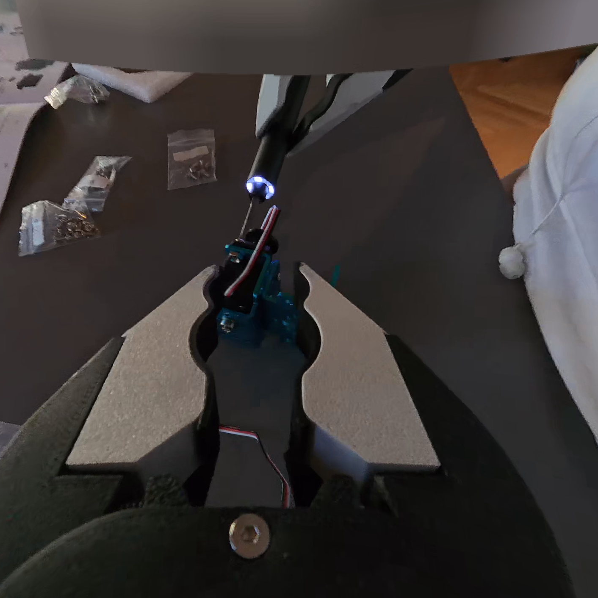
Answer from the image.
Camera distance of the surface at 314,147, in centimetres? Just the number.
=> 29.1
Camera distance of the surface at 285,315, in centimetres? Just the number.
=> 17.6
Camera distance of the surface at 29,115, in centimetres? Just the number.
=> 28.7
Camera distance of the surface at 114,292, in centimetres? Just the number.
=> 21.8
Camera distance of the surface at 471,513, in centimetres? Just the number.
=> 6.0
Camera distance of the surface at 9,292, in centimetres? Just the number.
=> 21.4
